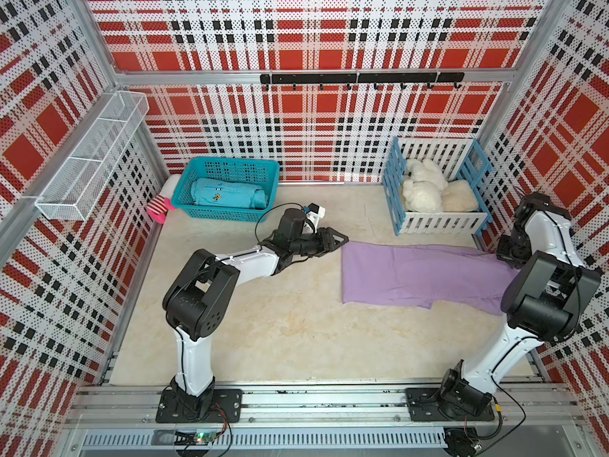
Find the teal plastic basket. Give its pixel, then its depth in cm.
(233, 189), 109.7 cm
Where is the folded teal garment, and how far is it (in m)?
(234, 193), 1.094 m
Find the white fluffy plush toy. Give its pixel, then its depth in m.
(425, 182), 1.018 m
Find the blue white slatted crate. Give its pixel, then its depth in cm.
(465, 159), 115.2 cm
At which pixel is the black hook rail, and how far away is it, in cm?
(431, 78), 90.4 cm
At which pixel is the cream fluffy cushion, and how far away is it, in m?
(458, 196), 1.076 m
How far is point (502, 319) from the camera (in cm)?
56.9
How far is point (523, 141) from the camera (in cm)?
92.2
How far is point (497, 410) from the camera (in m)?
0.72
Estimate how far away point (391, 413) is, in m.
0.74
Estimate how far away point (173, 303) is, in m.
0.52
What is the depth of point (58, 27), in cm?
72.5
